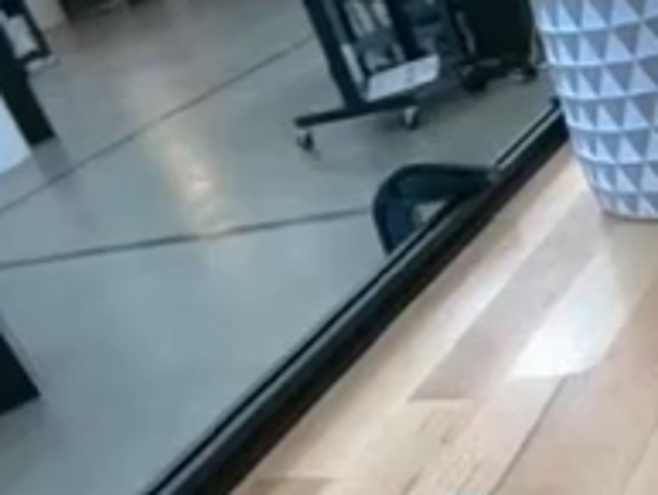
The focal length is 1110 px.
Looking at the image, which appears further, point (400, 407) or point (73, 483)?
point (73, 483)

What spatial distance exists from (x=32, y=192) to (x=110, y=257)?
4.858 feet

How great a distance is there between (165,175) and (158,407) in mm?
2433

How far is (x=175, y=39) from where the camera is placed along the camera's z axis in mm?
6440

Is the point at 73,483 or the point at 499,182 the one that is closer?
the point at 499,182

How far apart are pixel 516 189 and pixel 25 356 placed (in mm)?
3144

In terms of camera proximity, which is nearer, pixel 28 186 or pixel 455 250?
pixel 455 250

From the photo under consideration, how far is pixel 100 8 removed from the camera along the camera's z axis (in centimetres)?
636.5

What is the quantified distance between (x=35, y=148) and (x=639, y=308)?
5.975 meters

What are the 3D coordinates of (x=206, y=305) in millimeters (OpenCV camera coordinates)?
(-343, 179, 3467)

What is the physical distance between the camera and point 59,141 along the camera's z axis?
6157mm

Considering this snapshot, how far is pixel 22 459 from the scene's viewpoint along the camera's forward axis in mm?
2919

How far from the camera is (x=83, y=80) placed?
6456 millimetres

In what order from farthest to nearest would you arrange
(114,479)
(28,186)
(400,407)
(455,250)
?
1. (28,186)
2. (114,479)
3. (455,250)
4. (400,407)

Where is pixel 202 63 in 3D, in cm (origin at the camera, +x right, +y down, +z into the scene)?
(-60.9, -94.7, 621.8)

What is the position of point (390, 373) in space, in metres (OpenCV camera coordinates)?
(0.030, 0.059, 0.525)

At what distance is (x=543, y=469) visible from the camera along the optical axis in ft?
1.306

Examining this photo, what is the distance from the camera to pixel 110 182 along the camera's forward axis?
17.869 ft

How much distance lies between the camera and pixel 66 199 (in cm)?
539.2

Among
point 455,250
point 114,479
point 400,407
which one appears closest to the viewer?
point 400,407

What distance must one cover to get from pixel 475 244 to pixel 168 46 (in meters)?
5.956

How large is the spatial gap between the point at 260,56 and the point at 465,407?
19.262 ft

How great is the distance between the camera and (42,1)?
613.5 cm
